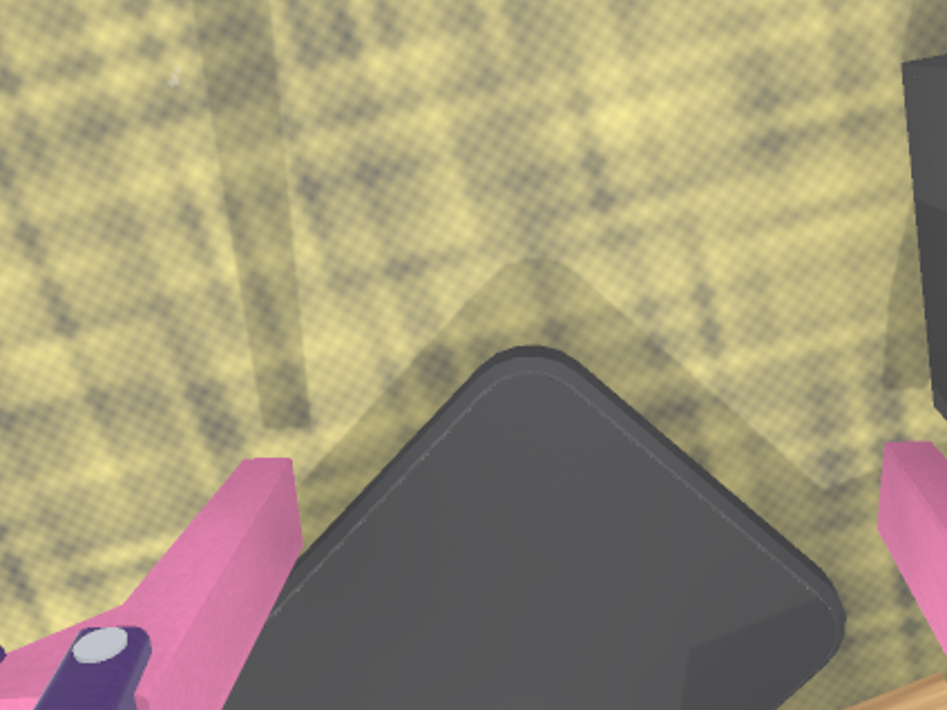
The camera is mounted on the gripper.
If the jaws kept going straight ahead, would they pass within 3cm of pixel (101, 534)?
No.

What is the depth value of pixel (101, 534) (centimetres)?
14.4

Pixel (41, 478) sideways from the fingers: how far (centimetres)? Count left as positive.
8.1

